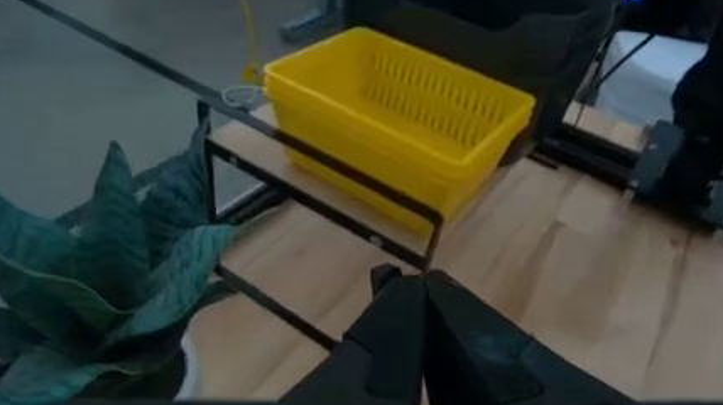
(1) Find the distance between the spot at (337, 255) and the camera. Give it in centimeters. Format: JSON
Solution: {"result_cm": 54.8}
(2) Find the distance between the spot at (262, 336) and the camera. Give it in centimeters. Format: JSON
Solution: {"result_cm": 46.3}
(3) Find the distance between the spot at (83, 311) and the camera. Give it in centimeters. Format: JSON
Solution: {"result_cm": 26.5}
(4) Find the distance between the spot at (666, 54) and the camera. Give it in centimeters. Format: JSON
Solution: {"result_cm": 184.8}
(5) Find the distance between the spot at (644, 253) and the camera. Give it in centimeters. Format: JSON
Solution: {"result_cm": 59.5}
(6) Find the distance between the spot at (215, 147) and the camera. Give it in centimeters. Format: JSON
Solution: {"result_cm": 41.2}
